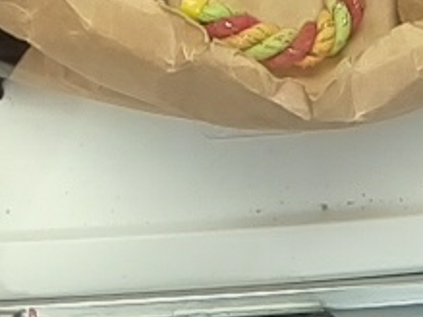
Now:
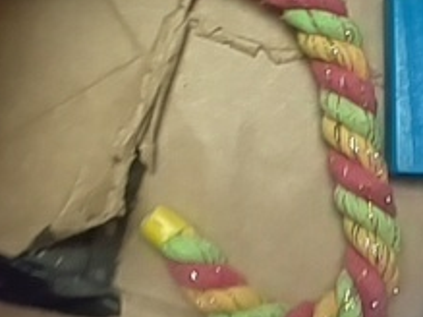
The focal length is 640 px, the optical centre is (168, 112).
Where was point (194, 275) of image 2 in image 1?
[227, 24]
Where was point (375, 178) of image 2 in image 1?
out of view
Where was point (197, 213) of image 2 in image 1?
out of view
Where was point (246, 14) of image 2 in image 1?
out of view
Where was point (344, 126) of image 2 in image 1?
out of view
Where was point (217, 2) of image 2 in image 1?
out of view
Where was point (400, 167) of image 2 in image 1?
out of view
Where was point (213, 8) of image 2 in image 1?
out of view
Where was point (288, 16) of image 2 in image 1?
out of view
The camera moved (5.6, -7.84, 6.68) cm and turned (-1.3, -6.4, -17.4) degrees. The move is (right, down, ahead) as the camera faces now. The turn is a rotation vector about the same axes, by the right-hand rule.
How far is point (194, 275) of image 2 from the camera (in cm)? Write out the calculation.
Same point in image 1: (227, 24)
Lens distortion: small
Without the rotation = (227, 24) rotated by (1.3, 6.4, 17.4) degrees = (326, 41)
Parallax in y = 41 - 275 = -234 px
Pixels from centre = 41 - 112 = -71 px
Depth = (focal length × move down - pixels from centre × move ahead) / parallax = (640 × (-7.84) - (-71) × 6.68) / (-234) = (-5017.6 - (-474.28)) / (-234) = -4543.32 / (-234) = 19.4 cm
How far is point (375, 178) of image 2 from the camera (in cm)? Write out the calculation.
Same point in image 1: out of view, so can't triangulate
Depth by eye ≈ 19.1 cm
